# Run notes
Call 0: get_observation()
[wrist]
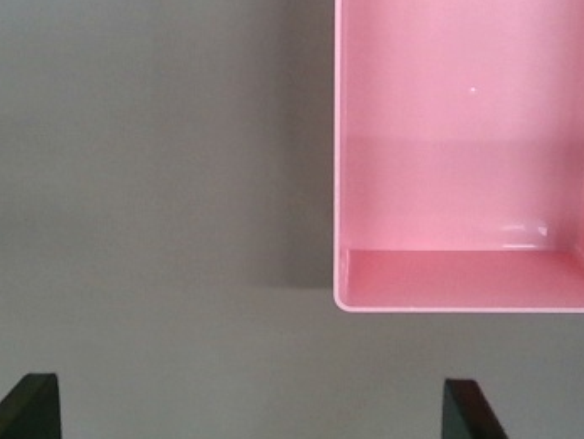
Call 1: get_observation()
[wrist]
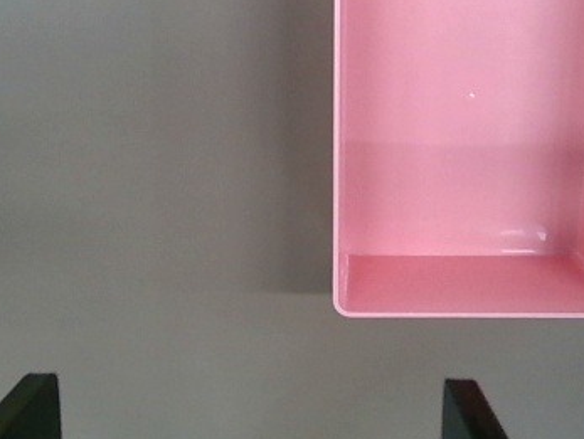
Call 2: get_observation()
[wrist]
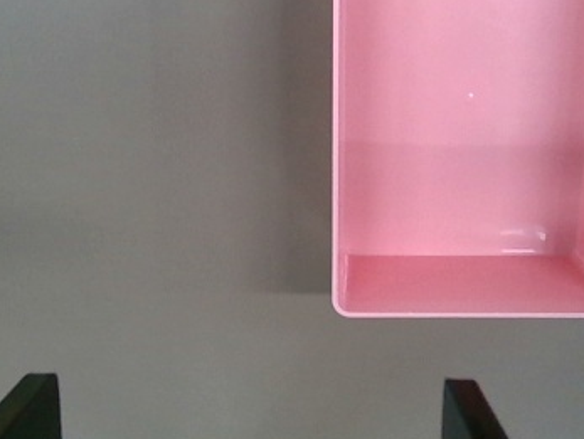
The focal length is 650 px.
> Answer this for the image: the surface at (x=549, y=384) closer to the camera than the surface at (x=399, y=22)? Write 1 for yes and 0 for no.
0
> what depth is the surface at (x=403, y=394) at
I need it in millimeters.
Approximately 673 millimetres.
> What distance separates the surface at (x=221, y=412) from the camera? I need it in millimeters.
Approximately 689 millimetres.
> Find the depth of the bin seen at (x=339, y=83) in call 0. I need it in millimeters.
Approximately 485 millimetres.
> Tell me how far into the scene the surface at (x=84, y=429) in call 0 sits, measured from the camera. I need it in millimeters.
Approximately 708 millimetres.
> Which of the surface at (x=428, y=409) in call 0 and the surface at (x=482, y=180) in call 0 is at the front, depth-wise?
The surface at (x=482, y=180) in call 0.
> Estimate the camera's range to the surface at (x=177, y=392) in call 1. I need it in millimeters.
Approximately 684 millimetres.
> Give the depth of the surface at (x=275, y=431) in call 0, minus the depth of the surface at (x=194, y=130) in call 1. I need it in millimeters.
112 millimetres.
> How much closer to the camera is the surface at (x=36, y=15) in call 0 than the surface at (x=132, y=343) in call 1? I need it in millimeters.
111 millimetres.
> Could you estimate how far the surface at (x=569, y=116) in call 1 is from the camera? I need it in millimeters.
Approximately 566 millimetres.
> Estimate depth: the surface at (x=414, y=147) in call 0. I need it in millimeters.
Approximately 581 millimetres.
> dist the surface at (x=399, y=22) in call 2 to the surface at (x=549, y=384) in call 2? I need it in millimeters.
Approximately 388 millimetres.
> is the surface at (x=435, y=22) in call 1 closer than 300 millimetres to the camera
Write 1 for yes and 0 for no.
0
